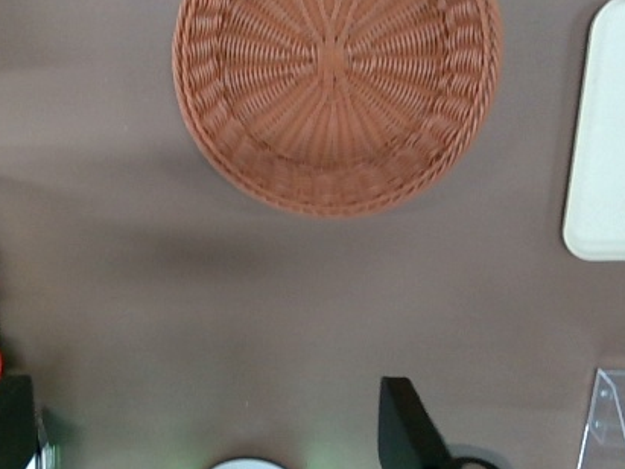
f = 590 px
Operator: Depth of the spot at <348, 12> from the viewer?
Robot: 0.542m
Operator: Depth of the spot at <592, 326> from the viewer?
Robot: 0.688m
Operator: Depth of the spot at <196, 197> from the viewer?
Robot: 0.621m
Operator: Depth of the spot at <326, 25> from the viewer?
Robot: 0.546m
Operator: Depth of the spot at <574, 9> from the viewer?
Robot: 0.565m
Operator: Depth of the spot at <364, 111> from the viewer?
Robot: 0.579m
